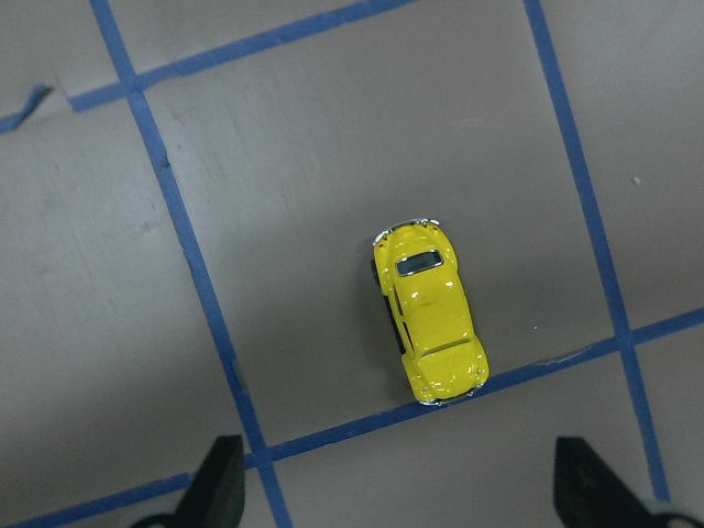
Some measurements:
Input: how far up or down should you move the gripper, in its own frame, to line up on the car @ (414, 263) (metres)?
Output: It's 0.046 metres up.
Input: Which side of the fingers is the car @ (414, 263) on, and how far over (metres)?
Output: Looks like 0.020 metres right.
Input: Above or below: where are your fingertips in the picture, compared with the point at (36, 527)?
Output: The fingertips appear above the point at (36, 527) in the picture.
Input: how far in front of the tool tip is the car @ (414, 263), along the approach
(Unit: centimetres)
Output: That'd be 12.1 centimetres.
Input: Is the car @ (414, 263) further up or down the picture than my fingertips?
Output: The car @ (414, 263) is further up in the picture.
